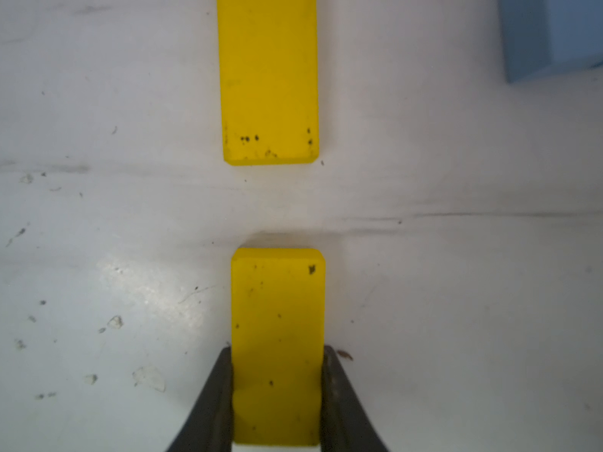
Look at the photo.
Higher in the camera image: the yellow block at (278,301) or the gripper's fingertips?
the yellow block at (278,301)
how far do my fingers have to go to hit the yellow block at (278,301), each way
right by 1 mm; up by 31 mm; back by 2 mm
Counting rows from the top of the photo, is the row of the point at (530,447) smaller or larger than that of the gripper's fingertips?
larger
